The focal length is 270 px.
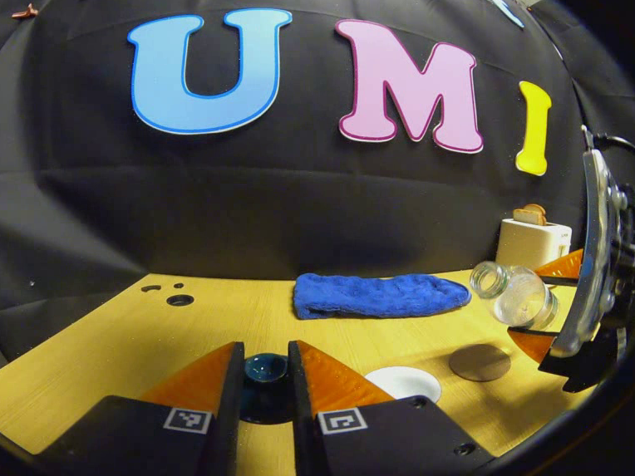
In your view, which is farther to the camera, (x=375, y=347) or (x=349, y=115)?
(x=349, y=115)

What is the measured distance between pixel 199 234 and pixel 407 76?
1.812 ft

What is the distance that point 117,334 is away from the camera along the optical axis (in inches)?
11.02

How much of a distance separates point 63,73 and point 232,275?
670 millimetres

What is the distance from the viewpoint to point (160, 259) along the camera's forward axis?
52.1 cm

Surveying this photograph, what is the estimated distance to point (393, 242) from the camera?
538mm

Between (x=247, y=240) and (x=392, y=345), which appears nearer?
(x=392, y=345)

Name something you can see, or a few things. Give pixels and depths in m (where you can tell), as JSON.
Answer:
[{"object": "dark blue teacup lid", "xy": [265, 369], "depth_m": 0.122}, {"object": "round brown coaster", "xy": [479, 363]}, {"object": "white toaster", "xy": [531, 241]}, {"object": "blue towel", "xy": [379, 296], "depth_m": 0.474}]

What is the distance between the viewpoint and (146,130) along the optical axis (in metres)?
0.356

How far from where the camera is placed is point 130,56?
0.922 feet

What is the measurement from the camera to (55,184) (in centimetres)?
34.7

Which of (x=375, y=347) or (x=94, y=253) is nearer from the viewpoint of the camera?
(x=375, y=347)

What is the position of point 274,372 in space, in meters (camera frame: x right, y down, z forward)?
(-0.018, 0.081, 0.121)

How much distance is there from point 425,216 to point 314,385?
493mm

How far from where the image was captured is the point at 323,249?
1.747 feet

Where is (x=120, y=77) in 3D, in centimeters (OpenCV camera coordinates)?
(-34.7, -34.1, 29.5)

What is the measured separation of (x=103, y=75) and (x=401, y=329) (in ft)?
2.448

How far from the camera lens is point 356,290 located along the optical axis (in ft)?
1.626
